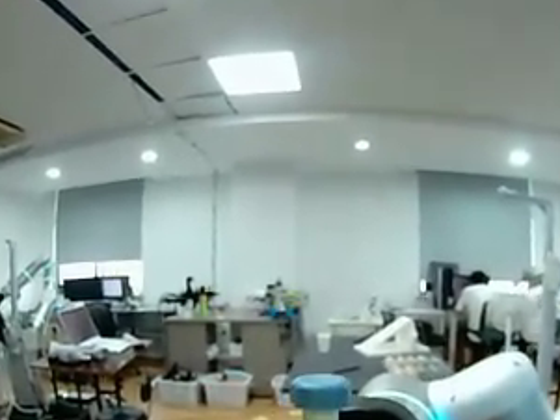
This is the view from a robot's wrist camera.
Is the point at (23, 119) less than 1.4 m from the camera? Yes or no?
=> no
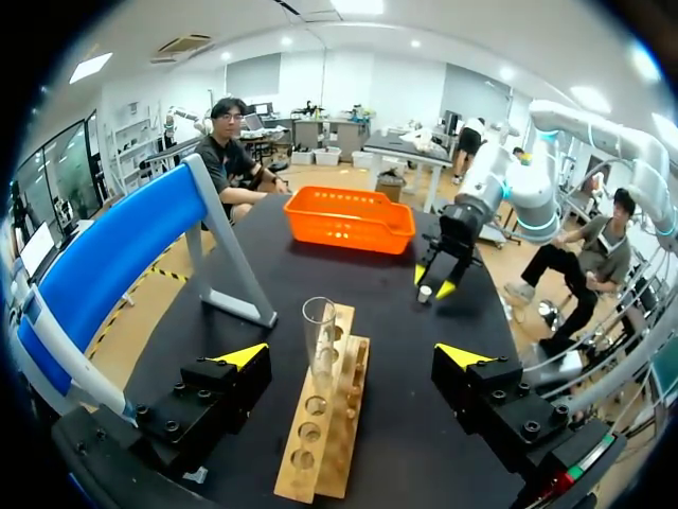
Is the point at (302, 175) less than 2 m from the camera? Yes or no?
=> no
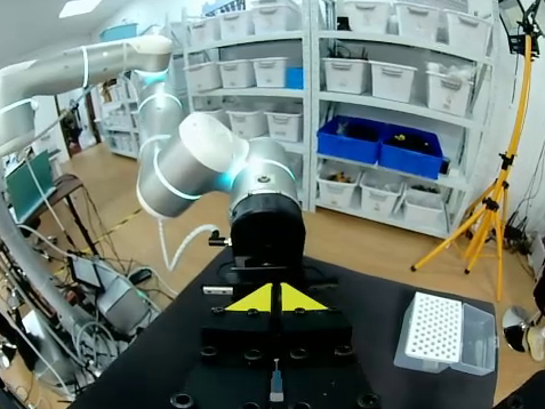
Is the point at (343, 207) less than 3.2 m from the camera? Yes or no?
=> yes
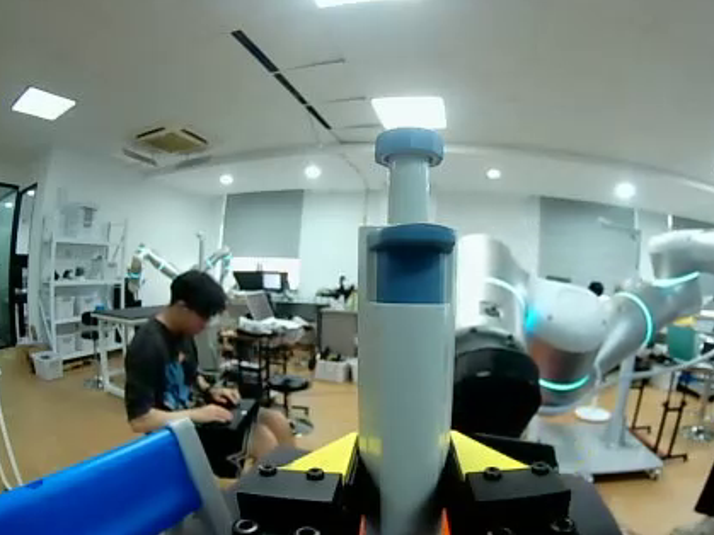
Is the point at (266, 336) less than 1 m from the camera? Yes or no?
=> no
